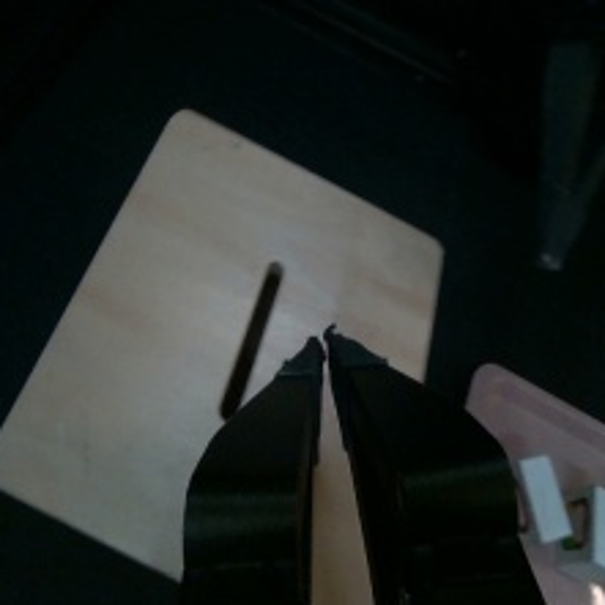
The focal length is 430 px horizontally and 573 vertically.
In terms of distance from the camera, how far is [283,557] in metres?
0.071

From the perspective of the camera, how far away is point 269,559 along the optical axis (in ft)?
0.233

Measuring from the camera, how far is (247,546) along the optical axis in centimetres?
7.1

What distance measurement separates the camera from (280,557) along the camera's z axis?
0.232 ft

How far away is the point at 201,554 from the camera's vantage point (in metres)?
0.071

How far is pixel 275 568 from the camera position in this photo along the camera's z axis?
7.1 centimetres

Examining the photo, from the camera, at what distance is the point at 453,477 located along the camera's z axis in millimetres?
71

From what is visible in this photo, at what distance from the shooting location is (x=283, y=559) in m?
0.071
